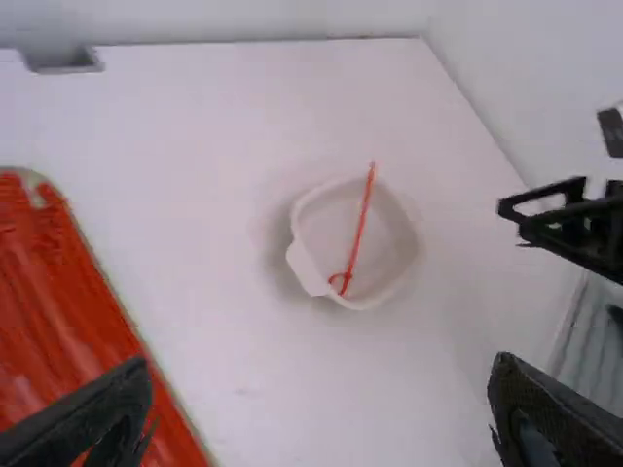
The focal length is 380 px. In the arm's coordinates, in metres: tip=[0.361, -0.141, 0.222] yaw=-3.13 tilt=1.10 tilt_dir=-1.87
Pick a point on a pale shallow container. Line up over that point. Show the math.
Pale shallow container: pixel (325, 216)
Spot straight below the gripper: (144, 439)
Offset right in the picture ≈ 0.157 m
Offset up in the picture ≈ 0.254 m
Picture right, in the arm's axes = (cos(yaw), sin(yaw)) = (cos(-3.13), sin(-3.13)) = (-1.000, -0.012)
Picture up, in the arm's axes = (-sin(yaw), cos(yaw)) = (0.012, -1.000)
Move = offset right × picture right + offset up × picture up = 0.157 × (-1.000, -0.012) + 0.254 × (0.012, -1.000) = (-0.154, -0.256) m
Goal = tip + move = (0.361, -0.141) + (-0.154, -0.256) = (0.207, -0.397) m
Length of the move = √((-0.154)² + (-0.256)²) = 0.299 m
Already lined up (within 0.02 m)? 0.299 ≥ 0.02, so no
